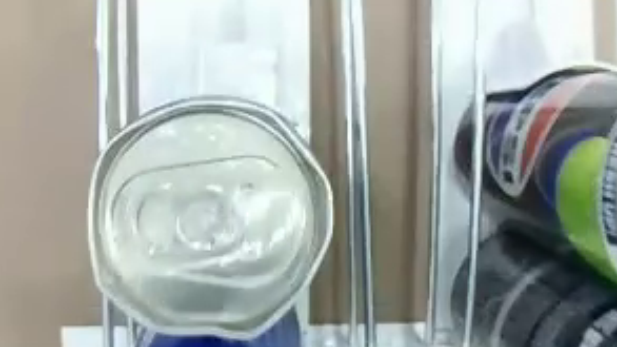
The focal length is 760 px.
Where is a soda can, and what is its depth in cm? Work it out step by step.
Location: (211, 194)
Opposite edges: (89, 218), (331, 218)
Size in the image = 331 − 89 = 242 px
Real size ≈ 5.0 cm
Depth = focal length × real size ÷ size in the image = 760 × 5.0 ÷ 242 = 15.7 cm
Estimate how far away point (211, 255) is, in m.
0.155
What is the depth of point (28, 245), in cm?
30.2
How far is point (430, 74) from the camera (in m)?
0.283
